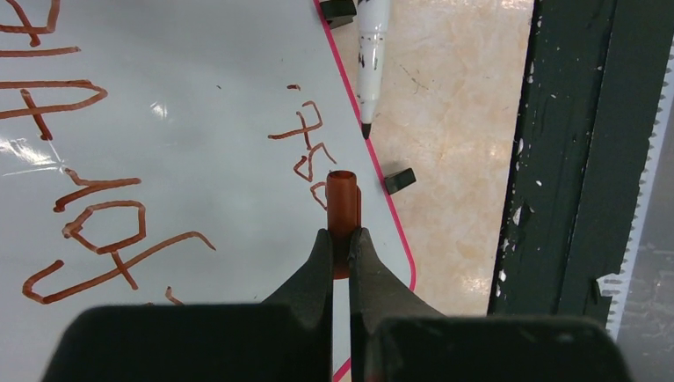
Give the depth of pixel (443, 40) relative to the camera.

Its depth is about 32.2 cm.

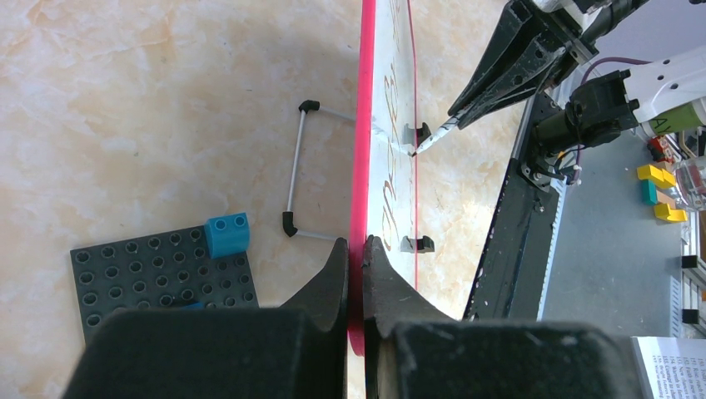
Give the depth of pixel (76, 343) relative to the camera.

Its depth is about 26.5 cm.

